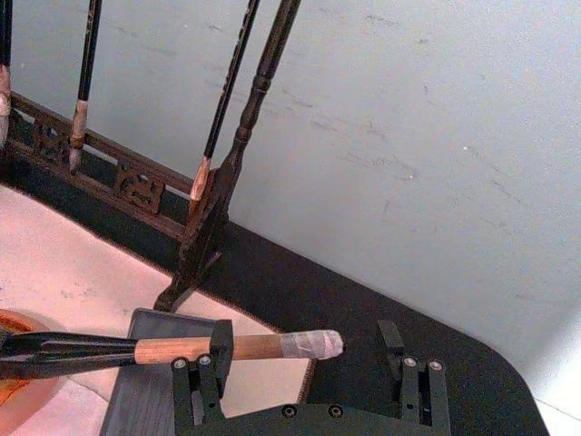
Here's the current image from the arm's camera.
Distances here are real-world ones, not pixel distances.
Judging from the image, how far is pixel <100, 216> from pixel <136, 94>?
7.2 inches
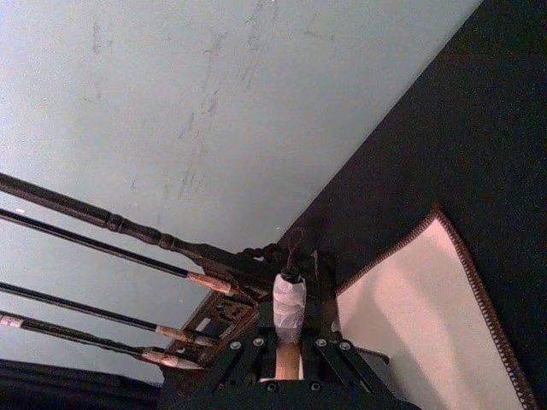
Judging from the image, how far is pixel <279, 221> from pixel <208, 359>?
8.0 inches
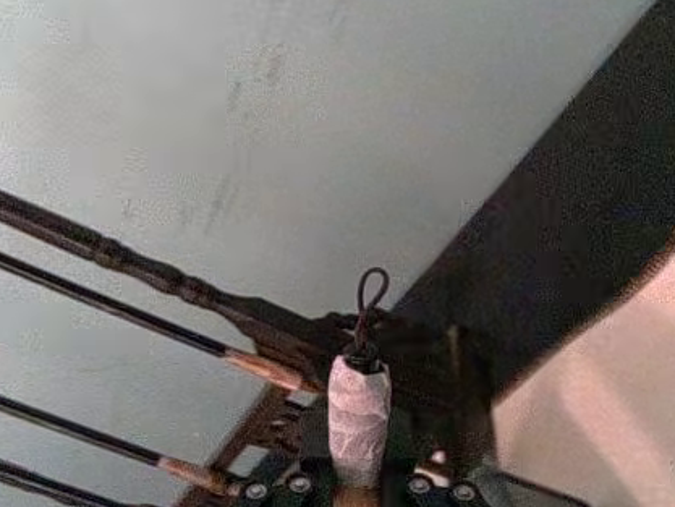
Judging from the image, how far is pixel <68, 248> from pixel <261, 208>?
7.9 inches
